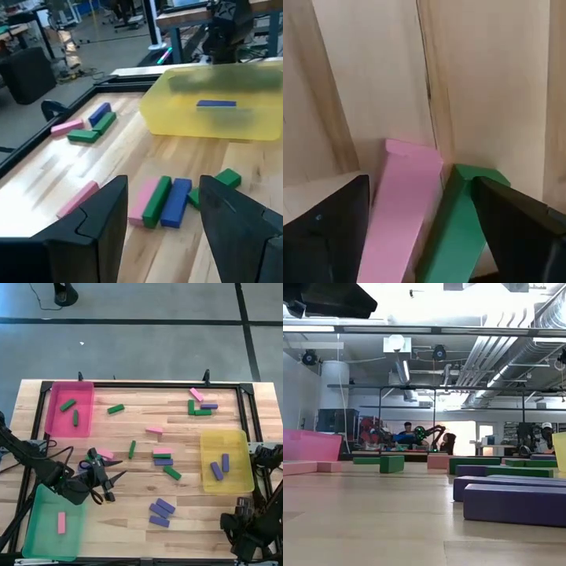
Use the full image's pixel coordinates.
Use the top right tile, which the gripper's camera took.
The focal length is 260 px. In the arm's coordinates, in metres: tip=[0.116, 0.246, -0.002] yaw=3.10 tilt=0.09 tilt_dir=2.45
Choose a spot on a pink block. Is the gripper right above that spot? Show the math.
Pink block: pixel (401, 206)
Going straight down, the gripper lands at: (429, 185)
Offset right in the picture ≈ -0.012 m
Offset up in the picture ≈ -0.007 m
Picture right, in the arm's axes = (cos(yaw), sin(yaw)) = (cos(3.10), sin(3.10)) = (-0.999, 0.042)
Picture up, in the arm's axes = (-sin(yaw), cos(yaw)) = (-0.042, -0.999)
Move = offset right * picture right + offset up * picture up = -0.012 * (-0.999, 0.042) + (-0.007) * (-0.042, -0.999) = (0.012, 0.006) m
New position = tip + move = (0.116, 0.246) + (0.012, 0.006) = (0.128, 0.252) m
Length of the move = sqrt(0.012^2 + 0.006^2) = 0.013 m
Lined up (within 0.02 m)? 0.013 < 0.02, so yes
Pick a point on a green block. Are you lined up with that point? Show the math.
Green block: pixel (458, 220)
Going straight down, the gripper lands at: (429, 185)
Offset right in the picture ≈ 0.014 m
Offset up in the picture ≈ -0.017 m
Picture right, in the arm's axes = (cos(yaw), sin(yaw)) = (cos(3.10), sin(3.10)) = (-0.999, 0.042)
Picture up, in the arm's axes = (-sin(yaw), cos(yaw)) = (-0.042, -0.999)
Move = offset right * picture right + offset up * picture up = 0.014 * (-0.999, 0.042) + (-0.017) * (-0.042, -0.999) = (-0.013, 0.018) m
New position = tip + move = (0.116, 0.246) + (-0.013, 0.018) = (0.103, 0.264) m
Length of the move = sqrt((-0.013)^2 + 0.018^2) = 0.022 m
Lined up (within 0.02 m)? 0.022 >= 0.02, so no
